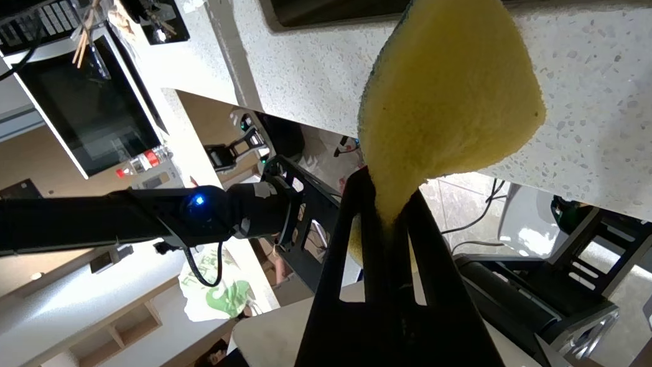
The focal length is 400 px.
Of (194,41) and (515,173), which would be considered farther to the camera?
(194,41)

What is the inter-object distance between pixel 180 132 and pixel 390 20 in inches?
44.88

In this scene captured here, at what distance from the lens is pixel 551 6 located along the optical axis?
0.594ft

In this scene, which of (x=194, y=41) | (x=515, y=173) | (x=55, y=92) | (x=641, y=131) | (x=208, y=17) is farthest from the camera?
(x=55, y=92)

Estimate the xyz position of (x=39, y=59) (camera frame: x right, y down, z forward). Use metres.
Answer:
(-0.759, -0.329, 1.107)

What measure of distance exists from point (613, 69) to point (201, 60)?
1.990 feet

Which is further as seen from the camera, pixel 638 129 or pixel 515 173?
pixel 515 173

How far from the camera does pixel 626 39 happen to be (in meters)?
0.160

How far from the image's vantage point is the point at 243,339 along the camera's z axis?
30.8 centimetres

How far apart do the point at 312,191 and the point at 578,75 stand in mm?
444

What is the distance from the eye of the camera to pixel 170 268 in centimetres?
299.9

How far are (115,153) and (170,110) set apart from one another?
264 mm

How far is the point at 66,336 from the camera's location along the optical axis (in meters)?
2.783

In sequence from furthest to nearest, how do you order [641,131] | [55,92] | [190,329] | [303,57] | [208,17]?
[190,329], [55,92], [208,17], [303,57], [641,131]

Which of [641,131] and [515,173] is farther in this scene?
[515,173]

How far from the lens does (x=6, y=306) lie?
2.730 metres

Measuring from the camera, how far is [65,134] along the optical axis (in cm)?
121.5

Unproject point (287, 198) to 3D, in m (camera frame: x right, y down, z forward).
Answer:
(-0.058, 0.024, 0.618)

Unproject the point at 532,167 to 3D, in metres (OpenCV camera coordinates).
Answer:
(0.120, -0.009, 0.226)

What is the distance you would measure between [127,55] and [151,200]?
0.873 metres

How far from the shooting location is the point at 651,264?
35.54 inches

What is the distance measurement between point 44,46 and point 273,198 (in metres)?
0.904

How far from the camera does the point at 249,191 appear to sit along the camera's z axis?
59.9 cm
